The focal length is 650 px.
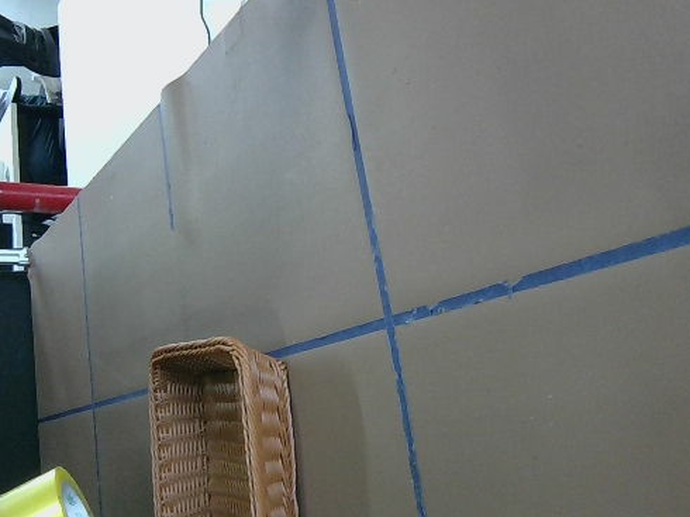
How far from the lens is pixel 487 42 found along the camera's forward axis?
477 mm

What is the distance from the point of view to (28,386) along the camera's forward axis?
4.841ft

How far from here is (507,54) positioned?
463 mm

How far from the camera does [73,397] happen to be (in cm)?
124.6

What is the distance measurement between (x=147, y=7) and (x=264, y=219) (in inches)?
30.61

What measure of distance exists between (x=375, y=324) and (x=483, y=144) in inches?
7.21

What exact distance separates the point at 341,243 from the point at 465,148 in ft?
0.530

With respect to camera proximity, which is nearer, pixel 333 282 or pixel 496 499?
pixel 496 499

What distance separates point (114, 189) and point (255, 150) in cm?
45.6

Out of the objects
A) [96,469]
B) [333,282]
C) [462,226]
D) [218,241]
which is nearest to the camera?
[462,226]

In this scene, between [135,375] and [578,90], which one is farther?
[135,375]

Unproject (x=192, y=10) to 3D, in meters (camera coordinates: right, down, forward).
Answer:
(-0.262, -0.425, 1.104)

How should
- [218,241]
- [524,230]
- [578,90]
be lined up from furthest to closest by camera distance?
[218,241] → [524,230] → [578,90]

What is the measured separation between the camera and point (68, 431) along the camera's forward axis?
50.03 inches

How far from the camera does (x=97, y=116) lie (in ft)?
4.898

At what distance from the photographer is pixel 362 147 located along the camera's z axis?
58.3cm

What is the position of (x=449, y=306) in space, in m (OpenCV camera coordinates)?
(0.080, 0.037, 0.503)

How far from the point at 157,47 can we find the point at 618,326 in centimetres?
106.9

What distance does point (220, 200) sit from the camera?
0.789 metres

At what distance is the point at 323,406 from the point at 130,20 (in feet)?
3.433

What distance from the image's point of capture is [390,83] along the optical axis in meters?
0.556

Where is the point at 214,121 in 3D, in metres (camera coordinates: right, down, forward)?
(-0.162, -0.170, 0.804)

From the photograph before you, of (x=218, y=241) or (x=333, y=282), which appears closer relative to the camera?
(x=333, y=282)
